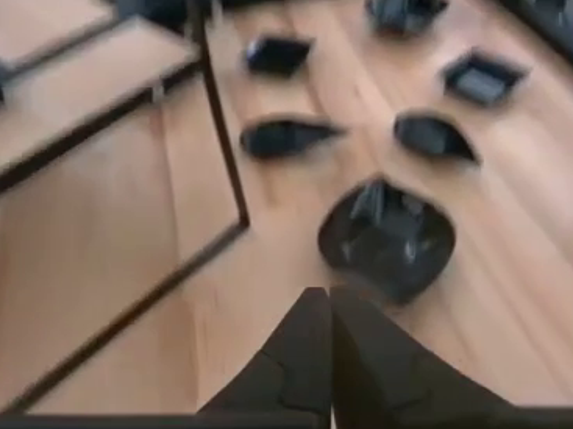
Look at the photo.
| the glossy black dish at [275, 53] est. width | 2.5 in |
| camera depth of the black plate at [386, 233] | 12.9 in |
